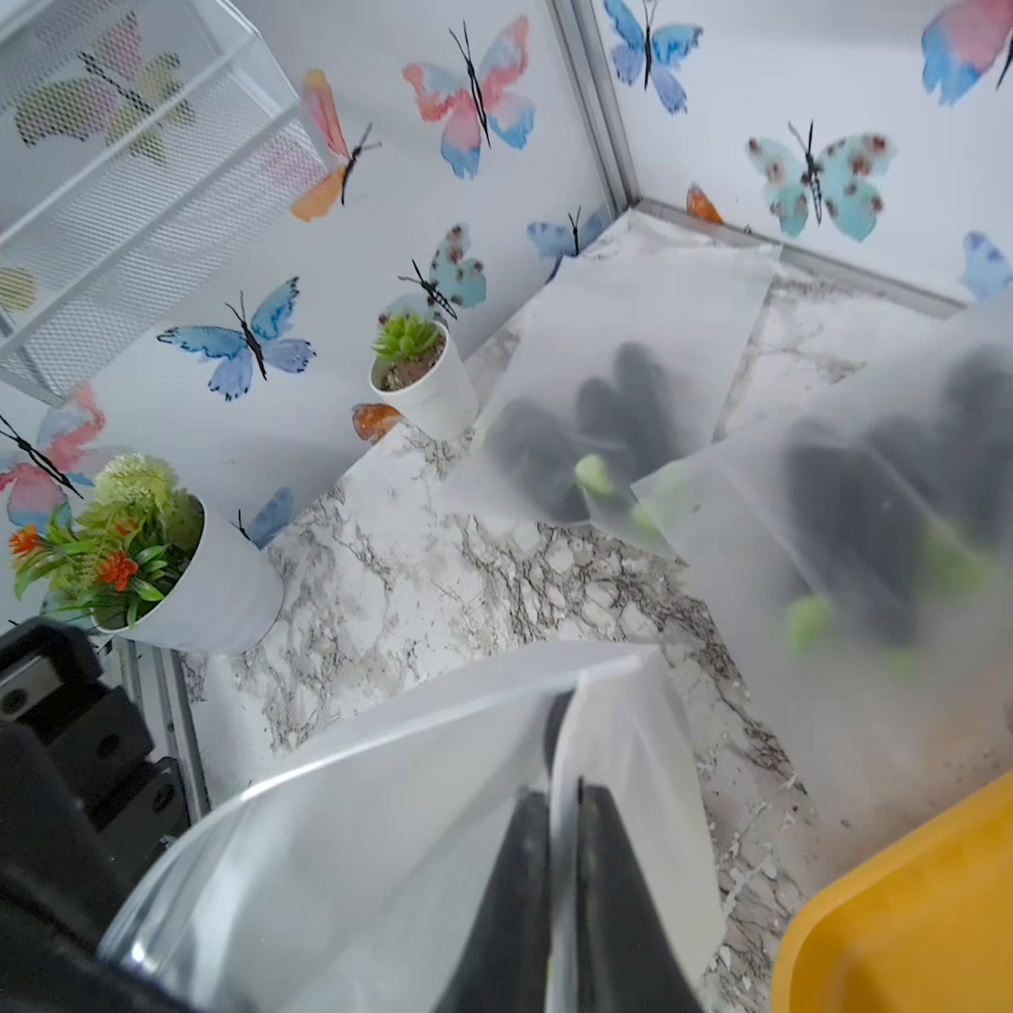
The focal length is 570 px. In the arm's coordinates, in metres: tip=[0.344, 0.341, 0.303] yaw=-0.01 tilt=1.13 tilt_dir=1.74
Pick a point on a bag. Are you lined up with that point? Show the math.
Bag: at (619, 377)
Spot straight below the gripper: (734, 915)
Gap right in the picture ≈ -0.027 m
Gap up in the picture ≈ 0.364 m
Picture right, in the arm's axes = (cos(yaw), sin(yaw)) = (cos(-0.01), sin(-0.01)) = (1.000, -0.010)
Picture up, in the arm's axes = (-sin(yaw), cos(yaw)) = (0.010, 1.000)
Move = gap right * picture right + gap up * picture up = -0.027 * (1.000, -0.010) + 0.364 * (0.010, 1.000) = (-0.023, 0.364) m
Goal = tip + move = (0.344, 0.341) + (-0.023, 0.364) = (0.321, 0.705) m
Distance to move = sqrt((-0.023)^2 + 0.364^2) = 0.365 m
Lined up (within 0.02 m)? 0.365 >= 0.02, so no
